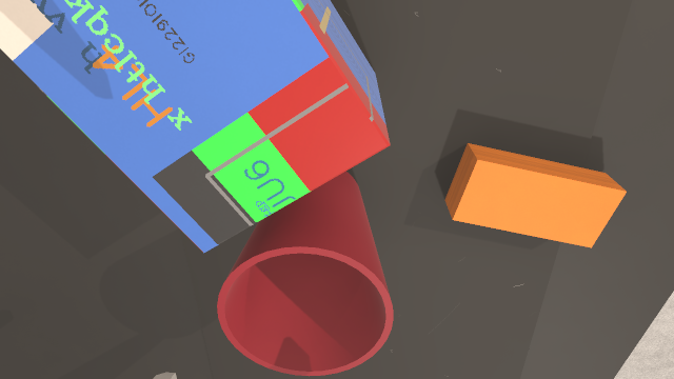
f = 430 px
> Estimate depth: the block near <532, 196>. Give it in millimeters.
about 226 mm
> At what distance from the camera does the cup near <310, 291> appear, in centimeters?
about 23 cm
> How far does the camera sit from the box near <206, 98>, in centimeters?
about 13 cm
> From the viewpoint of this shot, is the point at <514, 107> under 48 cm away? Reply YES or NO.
YES
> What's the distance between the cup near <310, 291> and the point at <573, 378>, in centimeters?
about 24 cm
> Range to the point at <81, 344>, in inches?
about 13 in
